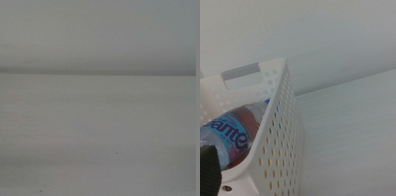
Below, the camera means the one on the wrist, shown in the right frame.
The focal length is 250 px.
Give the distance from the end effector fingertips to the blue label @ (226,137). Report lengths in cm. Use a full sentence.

The Euclidean distance from the gripper fingertips to the blue label @ (226,137) is 24.2 cm.

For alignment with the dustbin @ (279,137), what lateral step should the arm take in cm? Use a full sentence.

Relative to the jaws, the side-to-side position of the dustbin @ (279,137) is 3.6 cm to the left.

